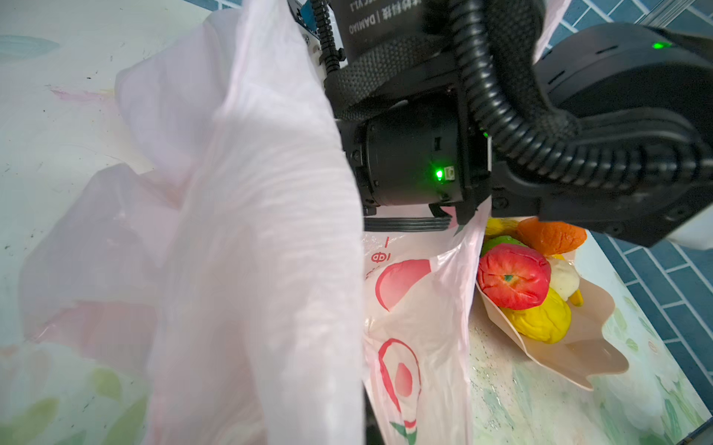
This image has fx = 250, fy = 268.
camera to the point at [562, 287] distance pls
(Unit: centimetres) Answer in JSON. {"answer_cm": 32.7}
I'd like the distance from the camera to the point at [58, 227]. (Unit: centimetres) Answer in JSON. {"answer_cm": 20.3}
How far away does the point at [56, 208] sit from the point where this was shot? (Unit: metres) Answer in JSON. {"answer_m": 0.209}
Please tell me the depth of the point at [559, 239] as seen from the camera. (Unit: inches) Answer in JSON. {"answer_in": 12.1}
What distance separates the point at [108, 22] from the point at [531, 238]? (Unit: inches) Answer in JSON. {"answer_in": 24.2}
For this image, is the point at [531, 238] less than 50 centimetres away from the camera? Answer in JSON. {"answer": true}
